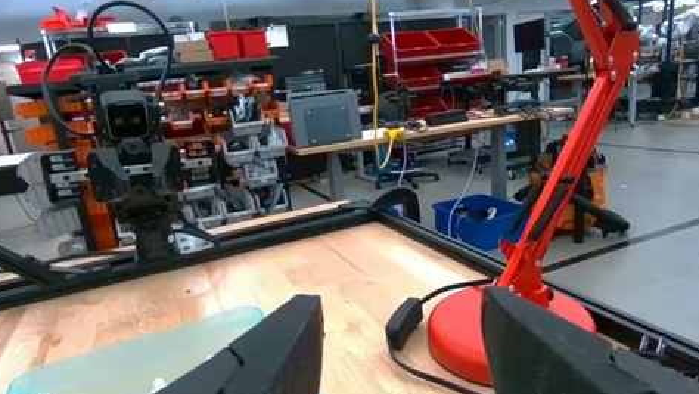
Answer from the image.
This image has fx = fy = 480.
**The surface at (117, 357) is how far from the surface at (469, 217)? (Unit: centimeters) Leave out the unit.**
250.0

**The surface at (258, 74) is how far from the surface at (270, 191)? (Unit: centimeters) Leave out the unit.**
54.1

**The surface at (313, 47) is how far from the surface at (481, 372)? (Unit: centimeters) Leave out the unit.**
371.5

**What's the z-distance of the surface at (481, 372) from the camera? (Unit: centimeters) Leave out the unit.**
36.9

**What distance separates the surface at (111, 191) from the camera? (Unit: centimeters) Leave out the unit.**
51.3

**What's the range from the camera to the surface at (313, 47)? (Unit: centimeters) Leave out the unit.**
382.5

